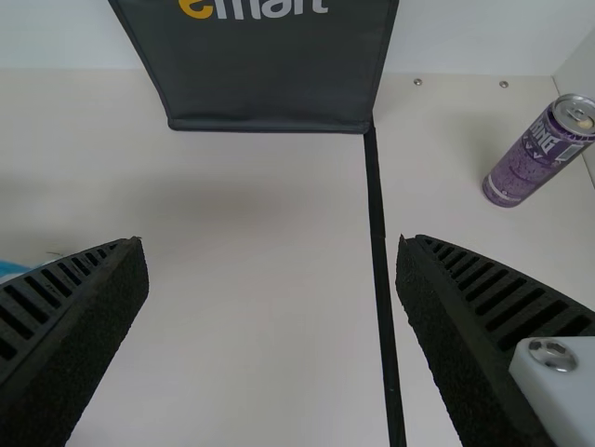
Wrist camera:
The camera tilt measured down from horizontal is 65 deg.
